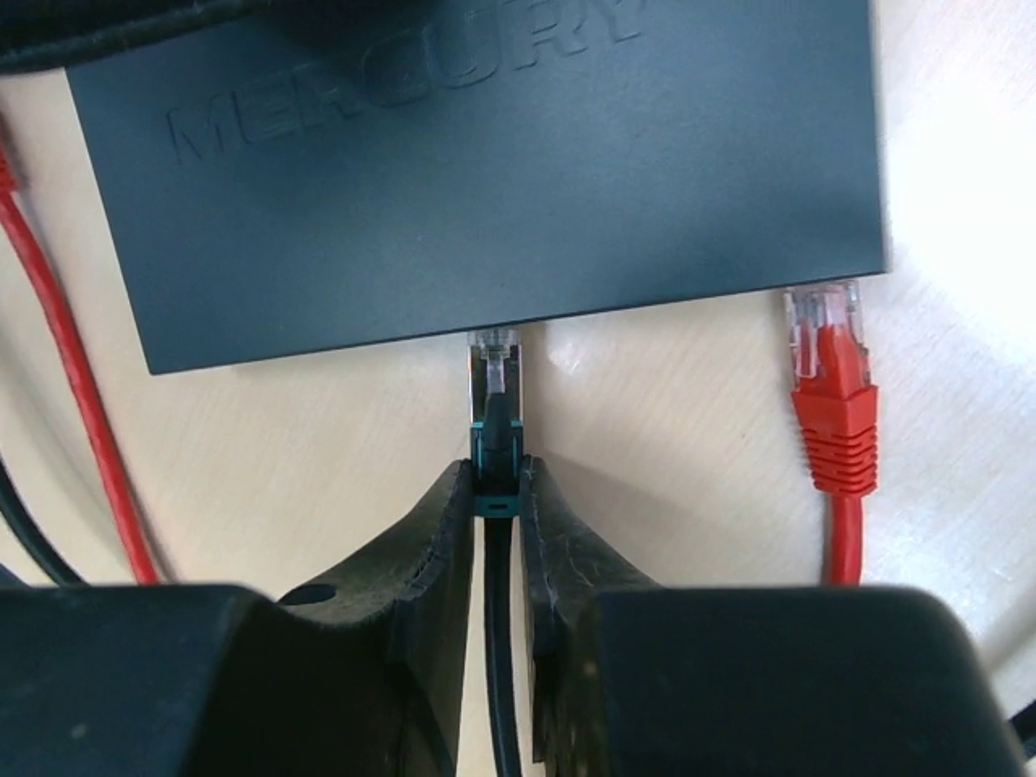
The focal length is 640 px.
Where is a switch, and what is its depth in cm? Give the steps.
Location: (486, 164)
Endpoints: (104, 203), (875, 95)
Size in pixels = sqrt((875 - 104)^2 + (203 - 95)^2) = 779 px
True size: about 15.1 cm
Distance from the camera = focal length * true size / size in pixels = 640 * 15.1 / 779 = 12.4 cm
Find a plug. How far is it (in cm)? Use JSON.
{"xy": [496, 389], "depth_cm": 14.2}
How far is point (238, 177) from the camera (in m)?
0.127
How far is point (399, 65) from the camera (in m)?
0.115
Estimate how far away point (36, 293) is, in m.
0.180
